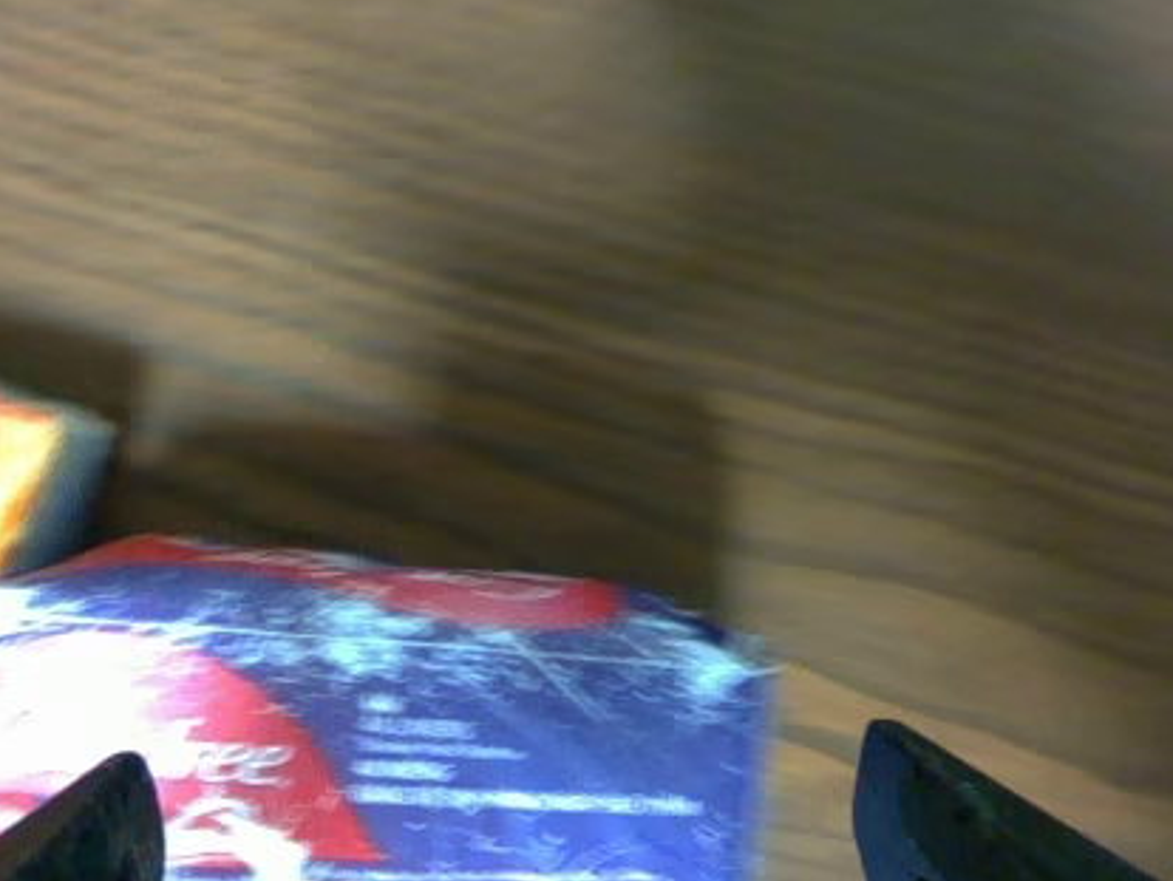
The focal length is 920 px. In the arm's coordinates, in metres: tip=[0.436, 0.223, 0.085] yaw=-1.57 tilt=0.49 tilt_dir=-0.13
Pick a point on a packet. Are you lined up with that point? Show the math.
Packet: pixel (451, 746)
Where the gripper would land: (470, 755)
Error right in the image ~ -0.003 m
Error up in the image ~ 0.002 m
Image right, in the arm's axes = (cos(yaw), sin(yaw)) = (cos(-1.57), sin(-1.57)) = (0.001, -1.000)
Image up, in the arm's axes = (-sin(yaw), cos(yaw)) = (1.000, 0.001)
Move = error right * image right + error up * image up = -0.003 * (0.001, -1.000) + 0.002 * (1.000, 0.001) = (0.002, 0.003) m
New position = tip + move = (0.436, 0.223) + (0.002, 0.003) = (0.438, 0.226) m
Distance to move = sqrt(0.002**2 + 0.003**2) = 0.004 m
Lined up (within 0.02 m)? 0.004 < 0.02, so yes
